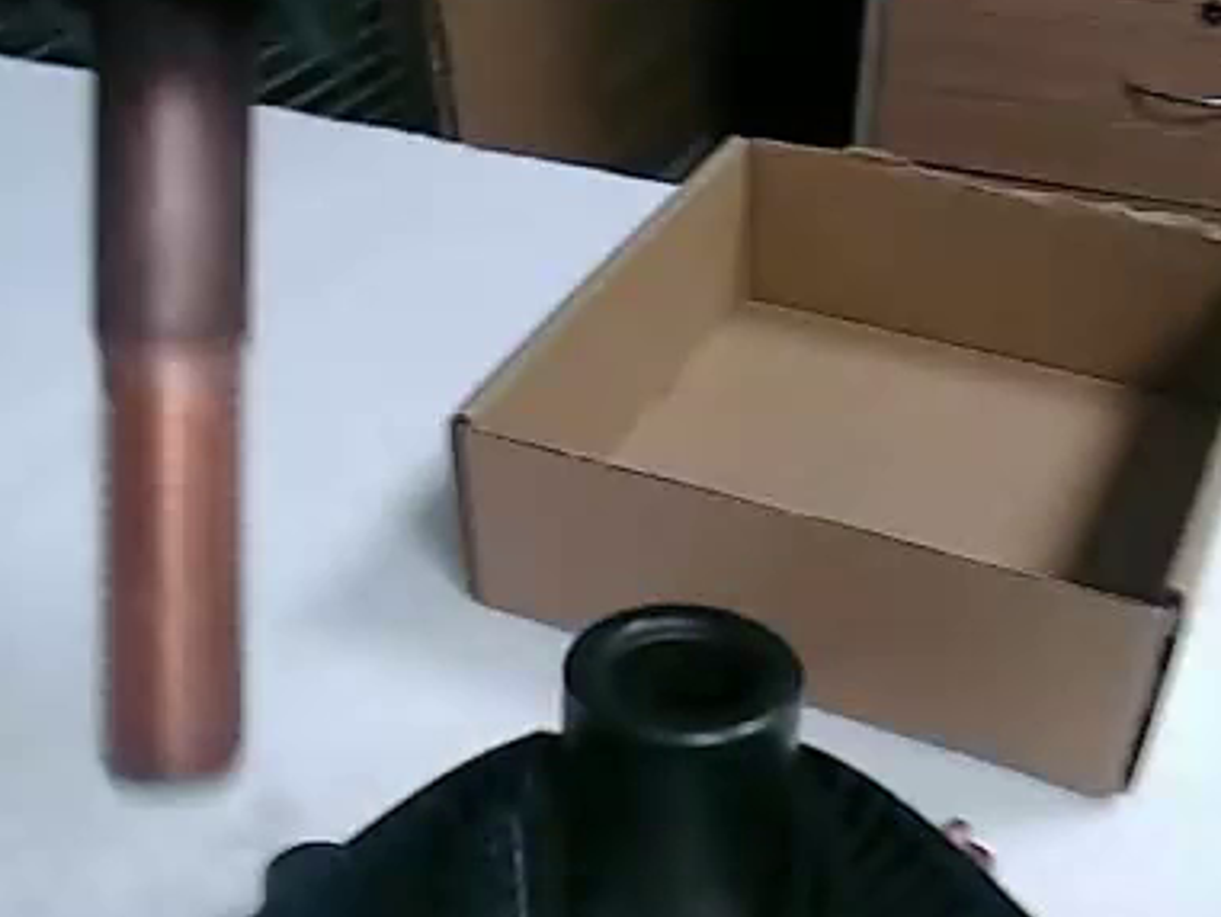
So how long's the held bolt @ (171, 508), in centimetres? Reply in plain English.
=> The estimated length of the held bolt @ (171, 508) is 5.2 centimetres.
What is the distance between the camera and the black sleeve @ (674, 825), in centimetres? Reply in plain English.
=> Looking through the camera, the black sleeve @ (674, 825) is about 12.1 centimetres away.
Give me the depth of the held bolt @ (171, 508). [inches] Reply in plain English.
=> The camera is separated from the held bolt @ (171, 508) by 3.8 inches.
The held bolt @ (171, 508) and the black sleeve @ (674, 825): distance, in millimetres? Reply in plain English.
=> The Euclidean distance from the held bolt @ (171, 508) to the black sleeve @ (674, 825) measures 48 millimetres.
